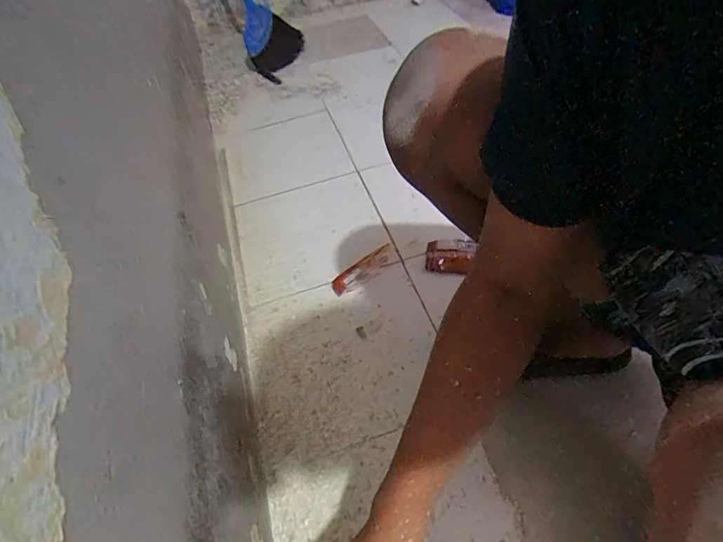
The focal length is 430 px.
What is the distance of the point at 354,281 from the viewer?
811mm

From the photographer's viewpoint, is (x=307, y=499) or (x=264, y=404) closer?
(x=307, y=499)

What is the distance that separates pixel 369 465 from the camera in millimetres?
601

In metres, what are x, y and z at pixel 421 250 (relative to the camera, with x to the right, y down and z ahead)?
(0.120, -0.040, 0.860)

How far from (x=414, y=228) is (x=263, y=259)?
322 mm

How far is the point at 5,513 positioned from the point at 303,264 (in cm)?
72.6

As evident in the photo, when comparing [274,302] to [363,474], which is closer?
[363,474]

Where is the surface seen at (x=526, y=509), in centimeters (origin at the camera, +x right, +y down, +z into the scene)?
(20.8, 30.0, 54.1)

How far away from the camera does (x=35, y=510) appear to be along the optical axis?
19.0cm

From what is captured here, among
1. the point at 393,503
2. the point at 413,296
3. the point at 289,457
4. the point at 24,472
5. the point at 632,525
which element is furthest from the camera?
the point at 413,296

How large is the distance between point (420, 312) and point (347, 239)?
22.7 cm

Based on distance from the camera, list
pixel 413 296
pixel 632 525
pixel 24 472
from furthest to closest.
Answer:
1. pixel 413 296
2. pixel 632 525
3. pixel 24 472

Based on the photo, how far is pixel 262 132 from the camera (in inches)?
50.56

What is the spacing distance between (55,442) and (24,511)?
0.036m

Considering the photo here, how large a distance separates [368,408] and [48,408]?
491 mm

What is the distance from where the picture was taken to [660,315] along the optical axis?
31.0 centimetres

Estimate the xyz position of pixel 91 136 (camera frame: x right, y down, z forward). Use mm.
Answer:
(-439, -219, 700)

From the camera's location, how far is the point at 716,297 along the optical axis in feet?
0.907

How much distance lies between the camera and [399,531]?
1.113ft

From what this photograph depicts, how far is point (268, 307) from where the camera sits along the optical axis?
2.657 ft

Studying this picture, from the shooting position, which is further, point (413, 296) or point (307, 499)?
point (413, 296)

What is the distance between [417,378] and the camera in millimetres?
678

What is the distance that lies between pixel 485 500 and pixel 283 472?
0.896ft
